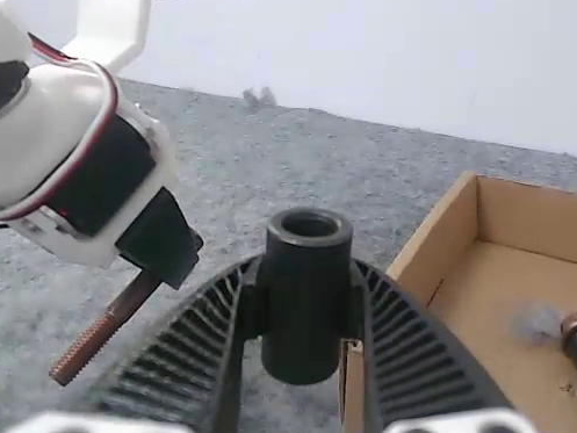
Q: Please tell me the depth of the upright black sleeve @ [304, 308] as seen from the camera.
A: 10.8 cm
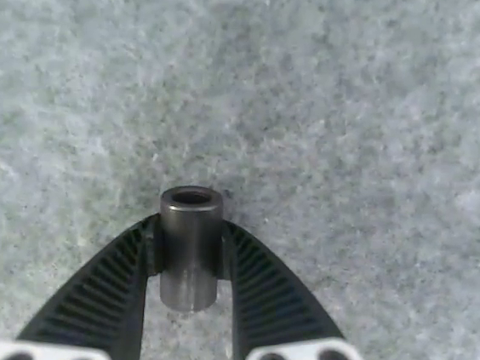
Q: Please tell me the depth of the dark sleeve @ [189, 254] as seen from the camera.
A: 11.0 cm
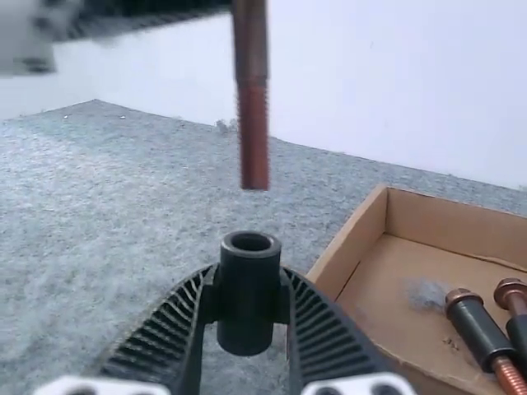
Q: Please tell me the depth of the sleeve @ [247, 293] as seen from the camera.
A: 11.4 cm
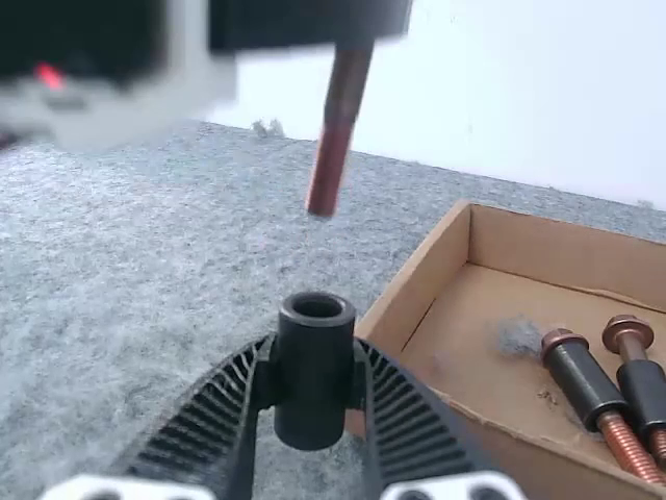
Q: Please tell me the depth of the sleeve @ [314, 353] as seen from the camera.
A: 10.7 cm
